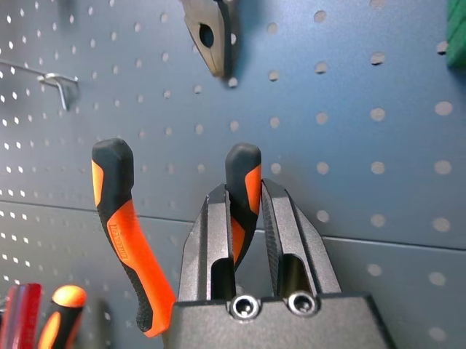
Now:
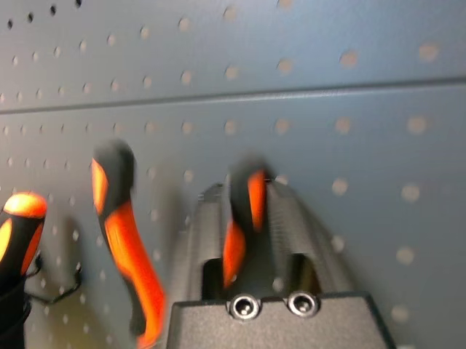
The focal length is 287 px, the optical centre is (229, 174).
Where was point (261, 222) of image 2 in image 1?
hidden
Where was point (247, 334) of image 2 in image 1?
on the gripper
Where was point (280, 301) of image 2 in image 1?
on the gripper
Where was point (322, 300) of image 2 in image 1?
on the gripper
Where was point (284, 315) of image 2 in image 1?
on the gripper
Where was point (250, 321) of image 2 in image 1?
on the gripper
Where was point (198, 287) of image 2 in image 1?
on the gripper
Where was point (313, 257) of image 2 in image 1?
on the gripper
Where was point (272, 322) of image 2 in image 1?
on the gripper
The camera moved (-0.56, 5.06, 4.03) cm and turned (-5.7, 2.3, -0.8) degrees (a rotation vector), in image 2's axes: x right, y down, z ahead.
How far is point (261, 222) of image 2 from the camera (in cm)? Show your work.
Same point in image 1: hidden, so can't triangulate
Depth by eye ~ 13.6 cm
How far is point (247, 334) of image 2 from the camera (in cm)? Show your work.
Same point in image 1: it moves with the camera, so can't triangulate
Depth by eye ~ 6.0 cm
